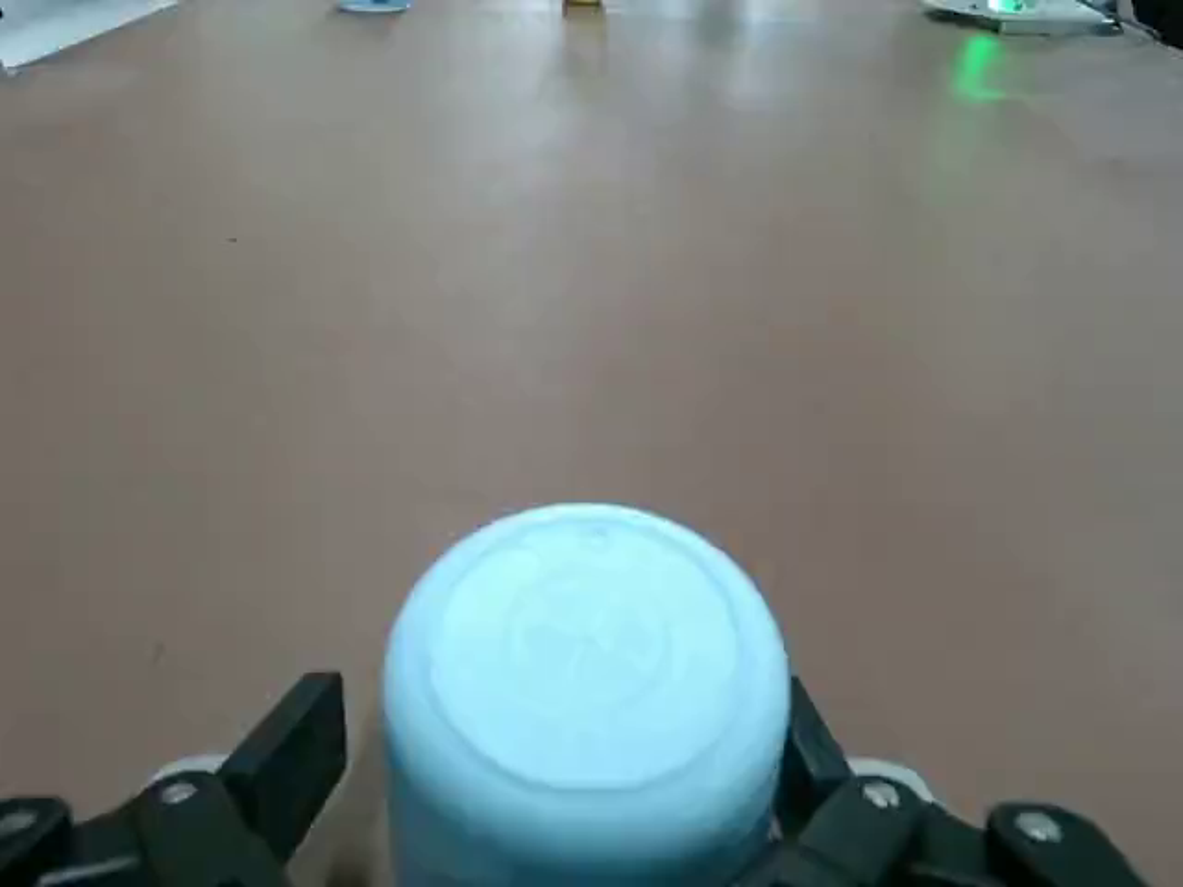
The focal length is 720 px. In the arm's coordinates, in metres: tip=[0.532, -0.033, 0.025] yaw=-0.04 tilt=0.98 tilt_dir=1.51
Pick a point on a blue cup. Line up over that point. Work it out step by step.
Blue cup: at (590, 666)
Where the gripper would land: (556, 686)
Offset right in the picture ≈ 0.007 m
Offset up in the picture ≈ -0.027 m (as if seen from straight overhead; perspective puts the point's pixel above the landing spot)
Picture right, in the arm's axes = (cos(yaw), sin(yaw)) = (cos(-0.04), sin(-0.04)) = (0.999, -0.040)
Picture up, in the arm's axes = (-sin(yaw), cos(yaw)) = (0.040, 0.999)
Move = offset right · picture right + offset up · picture up = 0.007 · (0.999, -0.040) + (-0.027) · (0.040, 0.999) = (0.006, -0.027) m
New position = tip + move = (0.532, -0.033) + (0.006, -0.027) = (0.538, -0.060) m
Distance to move = √(0.006² + (-0.027)²) = 0.028 m
Lined up to begin with (within 0.02 m)? 0.028 ≥ 0.02, so no
